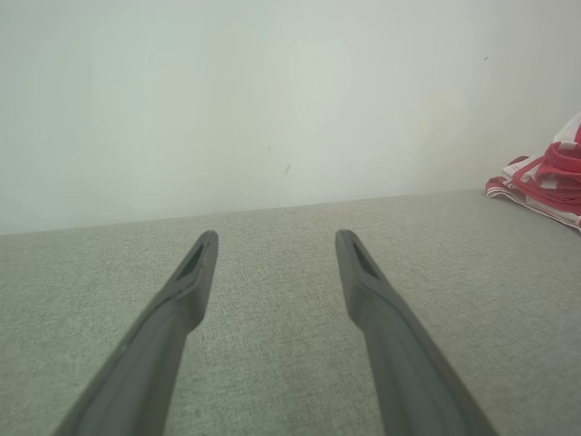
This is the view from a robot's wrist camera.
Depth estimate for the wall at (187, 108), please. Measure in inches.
Around 16.6 inches
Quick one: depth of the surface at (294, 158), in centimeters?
Around 51.9 centimeters
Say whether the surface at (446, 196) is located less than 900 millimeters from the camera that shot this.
Yes
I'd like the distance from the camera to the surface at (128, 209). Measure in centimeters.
Around 44.3 centimeters
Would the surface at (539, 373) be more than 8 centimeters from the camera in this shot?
Yes
